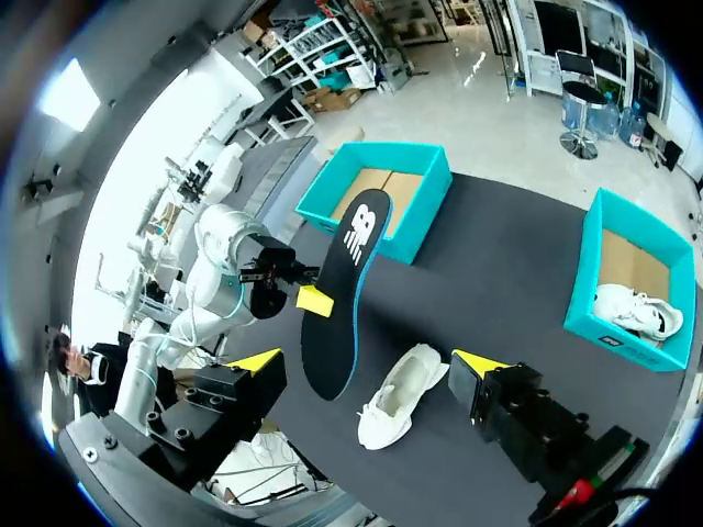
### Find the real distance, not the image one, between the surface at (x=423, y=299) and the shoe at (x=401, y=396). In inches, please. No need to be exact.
Around 9 inches

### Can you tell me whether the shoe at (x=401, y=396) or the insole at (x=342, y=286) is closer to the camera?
The insole

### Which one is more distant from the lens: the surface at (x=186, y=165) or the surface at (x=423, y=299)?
The surface at (x=186, y=165)

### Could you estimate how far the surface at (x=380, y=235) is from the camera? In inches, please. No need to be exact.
Around 8 inches

